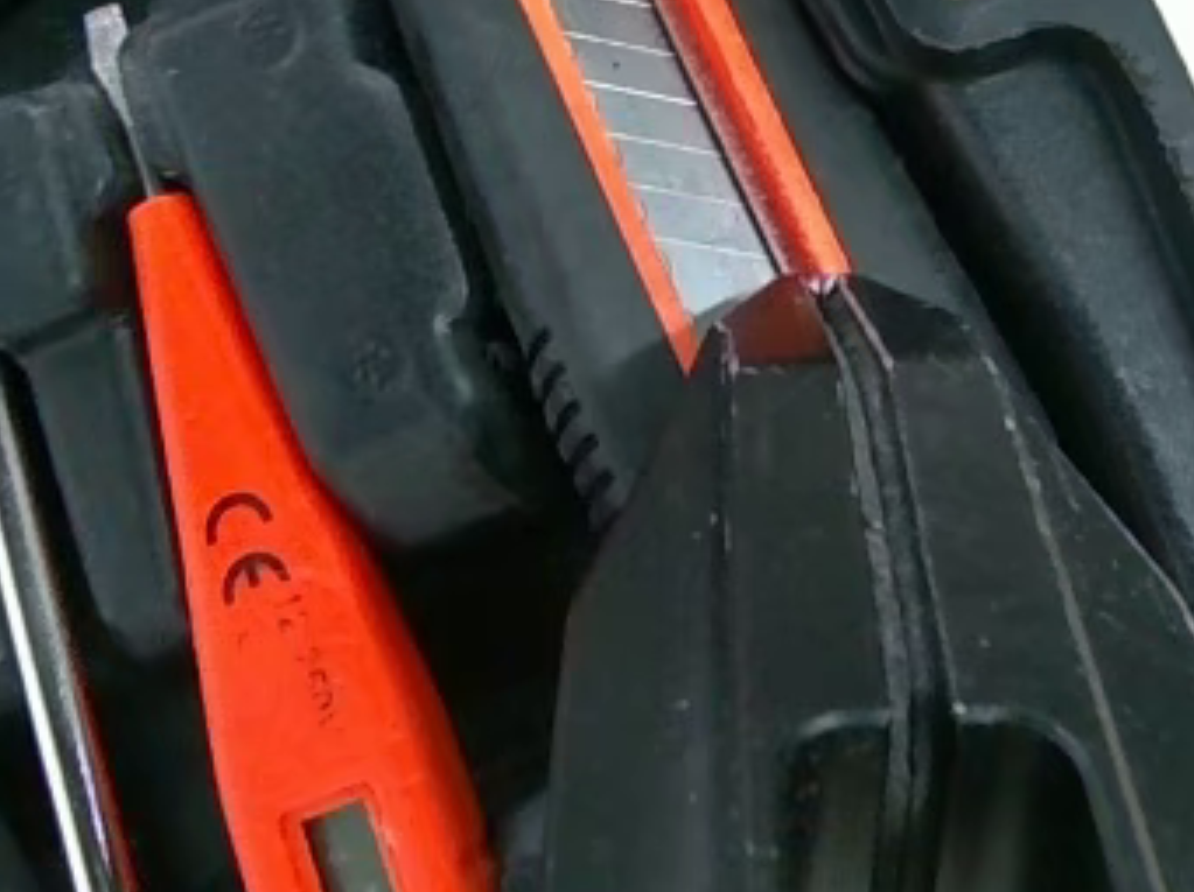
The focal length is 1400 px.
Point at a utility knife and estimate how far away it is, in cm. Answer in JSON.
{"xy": [533, 8], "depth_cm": 10.6}
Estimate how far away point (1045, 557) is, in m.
0.07
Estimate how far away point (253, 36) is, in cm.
10.6
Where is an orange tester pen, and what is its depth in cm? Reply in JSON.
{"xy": [278, 704], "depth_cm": 9.6}
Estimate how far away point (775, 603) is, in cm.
6.3
